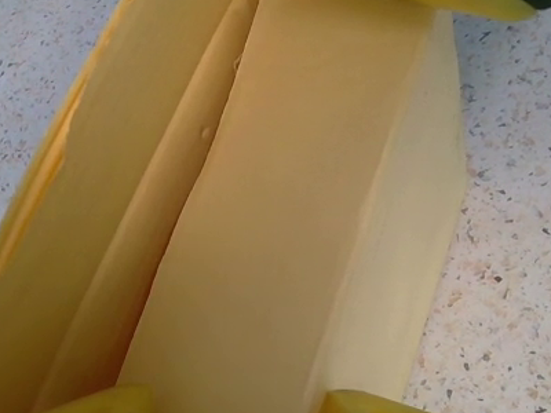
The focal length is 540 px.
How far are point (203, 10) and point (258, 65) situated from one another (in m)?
0.014

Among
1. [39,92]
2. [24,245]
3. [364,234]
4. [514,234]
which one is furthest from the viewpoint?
[39,92]

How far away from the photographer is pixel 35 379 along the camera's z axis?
79mm

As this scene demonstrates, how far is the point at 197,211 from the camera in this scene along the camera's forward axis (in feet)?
0.318

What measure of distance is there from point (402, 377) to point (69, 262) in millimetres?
116

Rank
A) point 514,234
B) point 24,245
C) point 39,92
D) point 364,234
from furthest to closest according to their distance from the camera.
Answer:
point 39,92 > point 514,234 > point 364,234 > point 24,245

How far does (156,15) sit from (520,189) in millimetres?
147

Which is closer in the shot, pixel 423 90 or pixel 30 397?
pixel 30 397

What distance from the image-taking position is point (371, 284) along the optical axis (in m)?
0.105

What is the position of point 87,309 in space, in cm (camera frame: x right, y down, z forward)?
(-3.2, 1.7, 8.7)

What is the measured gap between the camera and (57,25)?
11.58 inches

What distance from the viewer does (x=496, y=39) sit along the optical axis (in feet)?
0.696

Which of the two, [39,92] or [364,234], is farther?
[39,92]

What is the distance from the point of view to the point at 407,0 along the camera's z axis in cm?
9.9

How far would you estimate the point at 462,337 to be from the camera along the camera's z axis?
0.175 meters

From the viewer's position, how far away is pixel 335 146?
0.096 meters

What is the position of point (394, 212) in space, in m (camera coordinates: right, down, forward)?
(0.023, 0.001, 0.109)

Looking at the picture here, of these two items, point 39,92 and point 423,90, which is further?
point 39,92

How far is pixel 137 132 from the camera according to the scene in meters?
0.088

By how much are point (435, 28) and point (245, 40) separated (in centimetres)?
3.5

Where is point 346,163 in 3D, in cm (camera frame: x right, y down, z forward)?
(1.2, -0.7, 9.5)

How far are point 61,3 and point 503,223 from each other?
26.1cm
